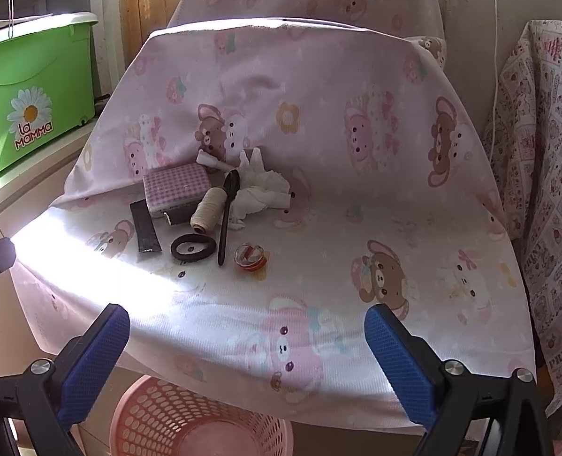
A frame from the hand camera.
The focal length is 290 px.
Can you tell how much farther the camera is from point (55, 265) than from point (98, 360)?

roughly 15.4 centimeters

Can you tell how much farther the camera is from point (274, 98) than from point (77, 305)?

roughly 7.1 centimeters

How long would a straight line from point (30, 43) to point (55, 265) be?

roughly 44.9 centimeters

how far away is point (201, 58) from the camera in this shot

roughly 26.6 centimeters

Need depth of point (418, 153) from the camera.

roughly 28.2 centimeters

